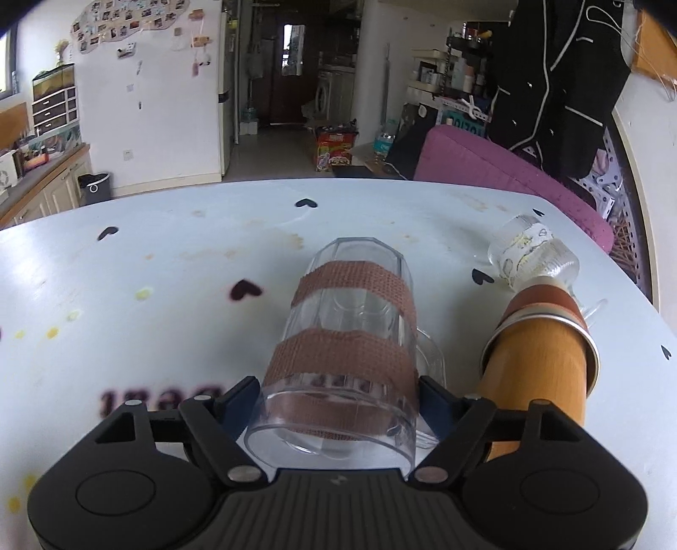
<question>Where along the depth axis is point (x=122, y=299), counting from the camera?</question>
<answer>22.7 centimeters</answer>
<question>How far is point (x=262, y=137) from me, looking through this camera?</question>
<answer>304.6 centimeters</answer>
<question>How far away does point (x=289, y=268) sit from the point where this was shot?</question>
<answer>27.4 centimeters</answer>
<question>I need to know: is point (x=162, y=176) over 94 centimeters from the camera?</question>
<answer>yes</answer>
